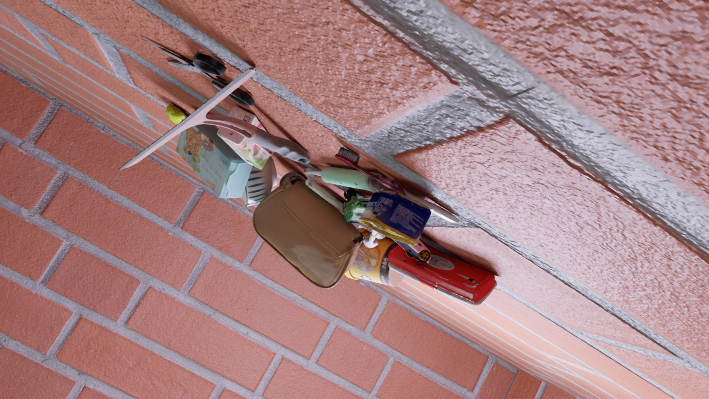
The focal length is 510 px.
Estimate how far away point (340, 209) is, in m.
0.895
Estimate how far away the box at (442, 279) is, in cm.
94.0
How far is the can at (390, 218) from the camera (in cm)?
70.2
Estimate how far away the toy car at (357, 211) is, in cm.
85.0
